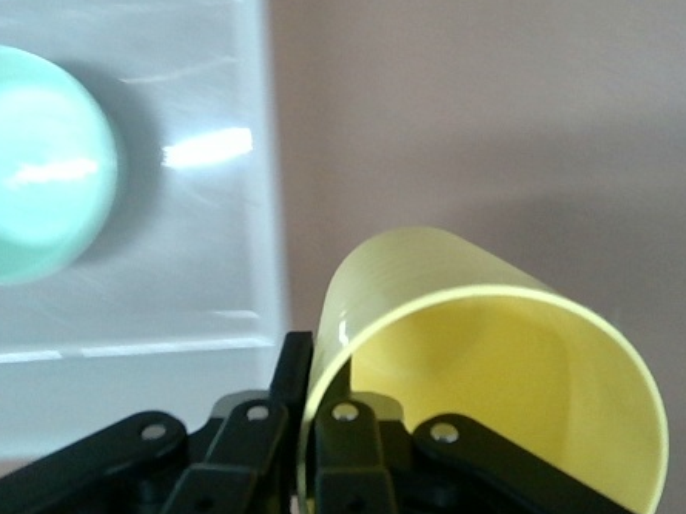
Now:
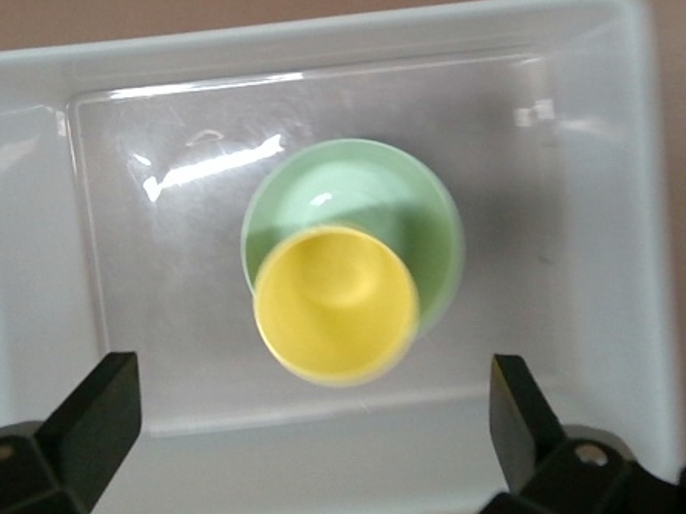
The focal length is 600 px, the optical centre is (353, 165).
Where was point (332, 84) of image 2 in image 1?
[36, 4]
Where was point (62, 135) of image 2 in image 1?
out of view
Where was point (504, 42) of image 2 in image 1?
out of view
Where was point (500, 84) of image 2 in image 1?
[217, 12]
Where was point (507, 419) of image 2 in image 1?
on the gripper
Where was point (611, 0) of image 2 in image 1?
out of view
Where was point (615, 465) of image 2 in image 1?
on the gripper
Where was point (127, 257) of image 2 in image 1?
out of view
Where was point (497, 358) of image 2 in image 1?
on the gripper
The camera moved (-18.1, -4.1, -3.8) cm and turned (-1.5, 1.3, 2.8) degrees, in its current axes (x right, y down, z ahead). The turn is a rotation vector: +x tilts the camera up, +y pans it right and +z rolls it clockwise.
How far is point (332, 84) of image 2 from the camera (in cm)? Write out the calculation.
Match in image 1: (36, 4)
Lens distortion: small
With the camera's turn undone = (36, 4) rotated by (1.5, -1.3, -2.8) degrees = (8, 1)
Shift in x = 8 - 332 = -324 px
Pixels from centre = 8 - 353 = -345 px
Depth = (focal length · move right - pixels from centre · move ahead) / shift = (600 · (-18.1) - (-345) · (-3.8)) / (-324) = (-10860 - 1311) / (-324) = -12171 / (-324) = 37.6 cm
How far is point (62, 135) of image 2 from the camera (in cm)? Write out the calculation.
Match in image 1: out of view, so can't triangulate
Depth by eye ≈ 36.4 cm
